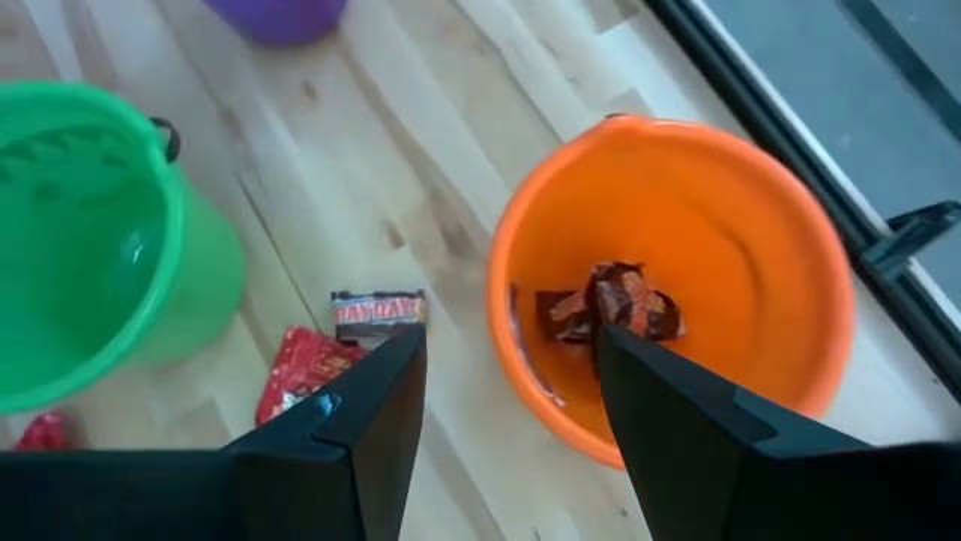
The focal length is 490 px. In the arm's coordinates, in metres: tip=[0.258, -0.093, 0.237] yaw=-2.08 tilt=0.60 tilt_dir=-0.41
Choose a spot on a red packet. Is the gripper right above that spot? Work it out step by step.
Red packet: at (301, 368)
Going straight down, the gripper lands at: (520, 369)
Error right in the picture ≈ -0.153 m
Error up in the picture ≈ 0.004 m
Picture right, in the arm's axes = (cos(yaw), sin(yaw)) = (cos(-2.08), sin(-2.08)) = (-0.487, -0.873)
Picture up, in the arm's axes = (-sin(yaw), cos(yaw)) = (0.873, -0.487)
Move = error right × picture right + error up × picture up = -0.153 × (-0.487, -0.873) + 0.004 × (0.873, -0.487) = (0.078, 0.132) m
Target = tip + move = (0.258, -0.093) + (0.078, 0.132) = (0.336, 0.039) m
Distance to move = √(0.078² + 0.132²) = 0.153 m
Lined up (within 0.02 m)? 0.153 ≥ 0.02, so no
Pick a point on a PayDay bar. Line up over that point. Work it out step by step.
PayDay bar: at (376, 313)
Going straight down, the gripper lands at: (520, 369)
Error right in the picture ≈ -0.096 m
Error up in the picture ≈ 0.041 m
Picture right, in the arm's axes = (cos(yaw), sin(yaw)) = (cos(-2.08), sin(-2.08)) = (-0.487, -0.873)
Picture up, in the arm's axes = (-sin(yaw), cos(yaw)) = (0.873, -0.487)
Move = error right × picture right + error up × picture up = -0.096 × (-0.487, -0.873) + 0.041 × (0.873, -0.487) = (0.083, 0.064) m
Target = tip + move = (0.258, -0.093) + (0.083, 0.064) = (0.341, -0.029) m
Distance to move = √(0.083² + 0.064²) = 0.105 m
Lined up before the move (within 0.02 m)? 0.105 ≥ 0.02, so no
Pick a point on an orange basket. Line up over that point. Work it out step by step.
Orange basket: at (677, 271)
Going straight down, the gripper lands at: (520, 369)
Error right in the picture ≈ 0.107 m
Error up in the picture ≈ 0.068 m
Picture right, in the arm's axes = (cos(yaw), sin(yaw)) = (cos(-2.08), sin(-2.08)) = (-0.487, -0.873)
Picture up, in the arm's axes = (-sin(yaw), cos(yaw)) = (0.873, -0.487)
Move = error right × picture right + error up × picture up = 0.107 × (-0.487, -0.873) + 0.068 × (0.873, -0.487) = (0.007, -0.127) m
Target = tip + move = (0.258, -0.093) + (0.007, -0.127) = (0.265, -0.220) m
Distance to move = √(0.007² + (-0.127)²) = 0.127 m
Lined up before the move (within 0.02 m)? 0.127 ≥ 0.02, so no
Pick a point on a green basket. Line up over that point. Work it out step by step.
Green basket: at (90, 226)
Going straight down, the gripper lands at: (520, 369)
Error right in the picture ≈ -0.297 m
Error up in the picture ≈ 0.100 m
Picture right, in the arm's axes = (cos(yaw), sin(yaw)) = (cos(-2.08), sin(-2.08)) = (-0.487, -0.873)
Picture up, in the arm's axes = (-sin(yaw), cos(yaw)) = (0.873, -0.487)
Move = error right × picture right + error up × picture up = -0.297 × (-0.487, -0.873) + 0.100 × (0.873, -0.487) = (0.232, 0.211) m
Target = tip + move = (0.258, -0.093) + (0.232, 0.211) = (0.490, 0.118) m
Distance to move = √(0.232² + 0.211²) = 0.314 m
Lined up before the move (within 0.02 m)? 0.314 ≥ 0.02, so no
